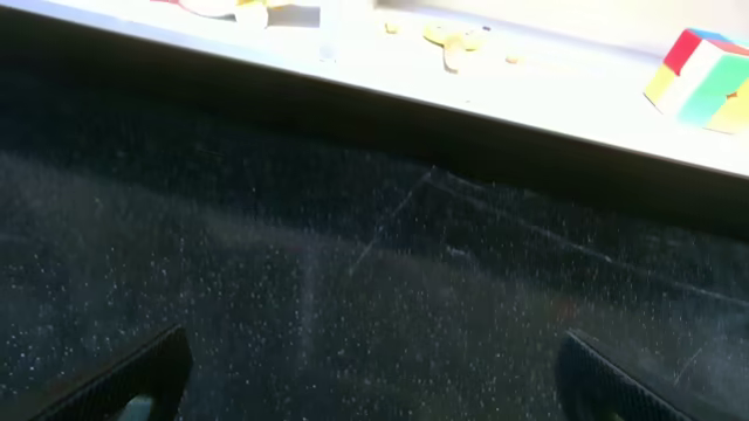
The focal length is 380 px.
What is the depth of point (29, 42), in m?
0.403
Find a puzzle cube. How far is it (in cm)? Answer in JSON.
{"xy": [698, 88], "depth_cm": 25.1}
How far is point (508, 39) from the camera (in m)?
0.355
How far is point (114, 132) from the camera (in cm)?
31.2
